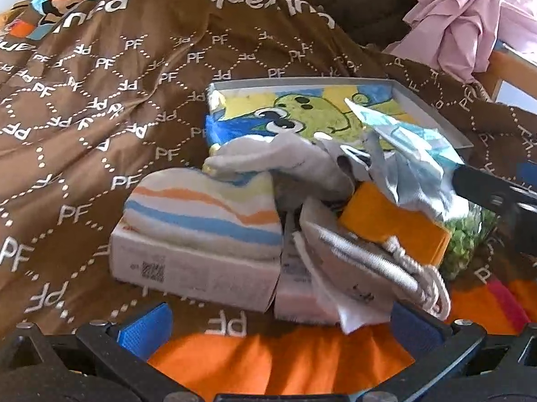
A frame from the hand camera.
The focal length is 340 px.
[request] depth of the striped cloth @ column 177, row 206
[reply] Roughly 23.7 cm from the viewpoint.
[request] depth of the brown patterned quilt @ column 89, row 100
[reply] Roughly 43.5 cm from the viewpoint.
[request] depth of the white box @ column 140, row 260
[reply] Roughly 23.2 cm from the viewpoint.
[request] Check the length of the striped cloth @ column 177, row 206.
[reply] About 11.5 cm, I think.
